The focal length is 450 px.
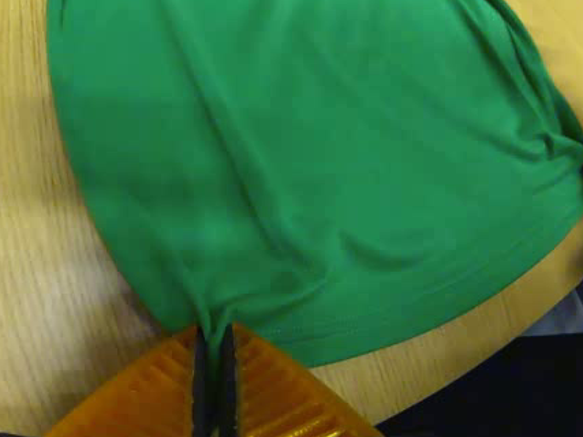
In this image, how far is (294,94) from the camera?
0.200 m

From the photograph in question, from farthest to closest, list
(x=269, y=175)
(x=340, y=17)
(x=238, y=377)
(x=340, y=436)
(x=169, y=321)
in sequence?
(x=340, y=17) → (x=269, y=175) → (x=169, y=321) → (x=238, y=377) → (x=340, y=436)

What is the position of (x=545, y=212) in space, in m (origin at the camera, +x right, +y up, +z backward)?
(0.163, -0.001, -0.246)

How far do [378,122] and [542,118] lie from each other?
0.147 m

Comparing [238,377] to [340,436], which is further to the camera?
[238,377]

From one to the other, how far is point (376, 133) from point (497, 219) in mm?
91

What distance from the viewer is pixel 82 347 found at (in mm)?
139

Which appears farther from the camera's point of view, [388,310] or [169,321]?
[388,310]

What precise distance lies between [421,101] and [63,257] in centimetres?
19.9

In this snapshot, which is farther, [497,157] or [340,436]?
[497,157]

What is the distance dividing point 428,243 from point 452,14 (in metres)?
0.197

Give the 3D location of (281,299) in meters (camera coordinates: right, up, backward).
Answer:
(-0.003, -0.036, -0.166)

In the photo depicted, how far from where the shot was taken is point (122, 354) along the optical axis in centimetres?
14.4

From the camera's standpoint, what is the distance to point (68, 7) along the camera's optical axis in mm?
170

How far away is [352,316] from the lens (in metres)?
0.180

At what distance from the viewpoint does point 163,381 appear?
0.361 feet

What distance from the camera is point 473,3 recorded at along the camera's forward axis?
0.280 meters

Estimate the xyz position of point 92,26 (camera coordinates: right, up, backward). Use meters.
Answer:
(-0.093, 0.102, -0.172)

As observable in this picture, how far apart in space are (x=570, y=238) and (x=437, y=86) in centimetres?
15.0

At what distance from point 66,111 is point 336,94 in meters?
0.128

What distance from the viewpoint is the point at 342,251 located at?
0.602ft

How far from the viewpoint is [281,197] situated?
179 mm

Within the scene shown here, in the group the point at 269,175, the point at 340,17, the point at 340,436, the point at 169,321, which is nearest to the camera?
the point at 340,436
